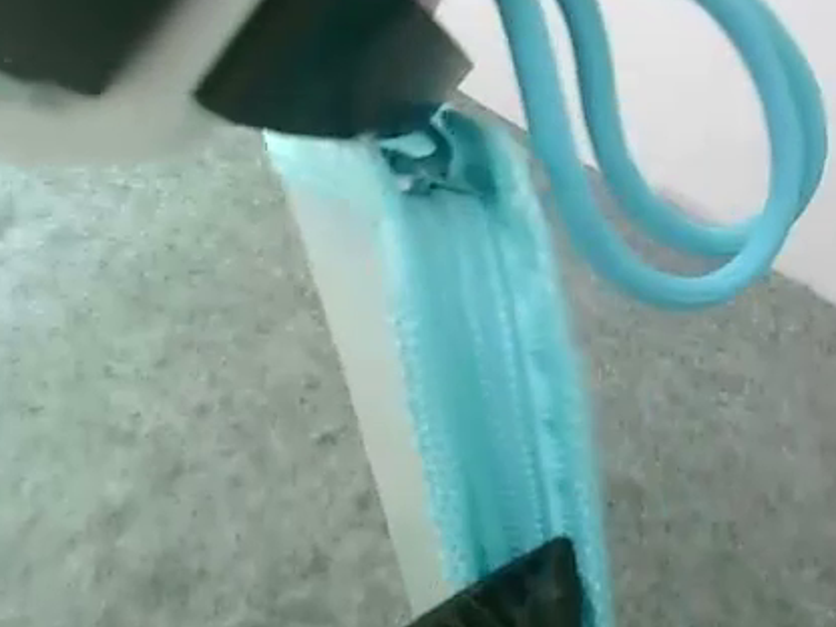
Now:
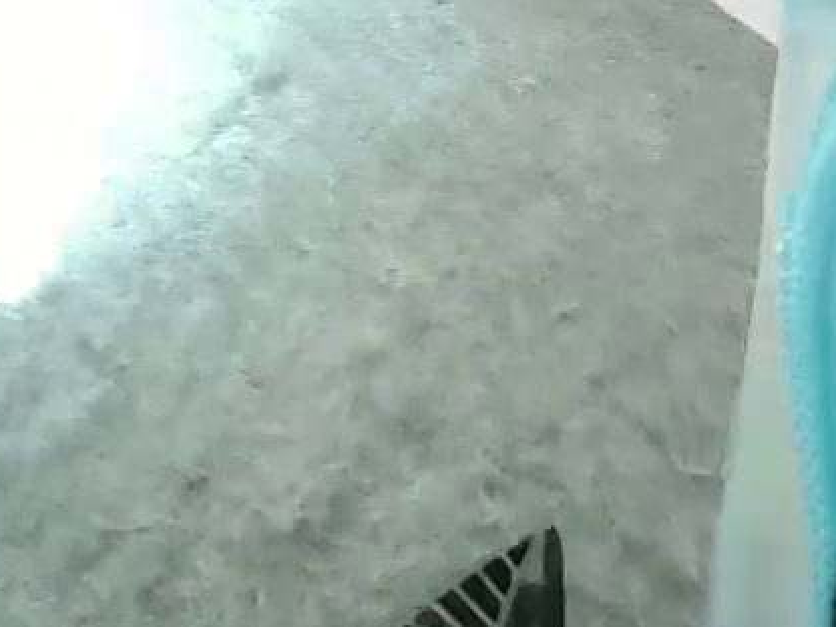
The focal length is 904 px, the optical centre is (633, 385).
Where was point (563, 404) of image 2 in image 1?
[331, 532]
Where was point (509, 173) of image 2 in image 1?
[261, 294]
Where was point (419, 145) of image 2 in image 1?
[159, 276]
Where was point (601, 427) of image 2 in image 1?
[373, 549]
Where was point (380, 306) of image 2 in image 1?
[125, 456]
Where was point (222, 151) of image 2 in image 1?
out of view
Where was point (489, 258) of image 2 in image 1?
[242, 387]
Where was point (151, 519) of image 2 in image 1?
out of view
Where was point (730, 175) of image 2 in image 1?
hidden
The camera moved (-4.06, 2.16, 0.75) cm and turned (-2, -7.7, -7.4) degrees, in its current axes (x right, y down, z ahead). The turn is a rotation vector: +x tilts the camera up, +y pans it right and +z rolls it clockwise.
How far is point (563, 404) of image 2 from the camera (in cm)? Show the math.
In image 1: (331, 532)
Lens distortion: small
Corrected for the turn = (331, 532) rotated by (2, 7.7, 7.4) degrees = (448, 464)
Disparity in x = 448 - 563 = -115 px
Pixels from centre = 448 - 633 = -185 px
Depth = (focal length * move right - pixels from centre * move ahead) / disparity = (904 * (-4.06) - (-185) * 0.75) / (-115) = (-3670.24 - (-138.75)) / (-115) = -3531.49 / (-115) = 30.7 cm
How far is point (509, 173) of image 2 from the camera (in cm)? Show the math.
In image 1: (261, 294)
Lens distortion: small
Corrected for the turn = (261, 294) rotated by (2, 7.7, 7.4) degrees = (411, 229)
Disparity in x = 411 - 509 = -98 px
Pixels from centre = 411 - 633 = -222 px
Depth = (focal length * move right - pixels from centre * move ahead) / disparity = (904 * (-4.06) - (-222) * 0.75) / (-98) = (-3670.24 - (-166.5)) / (-98) = -3503.74 / (-98) = 35.8 cm
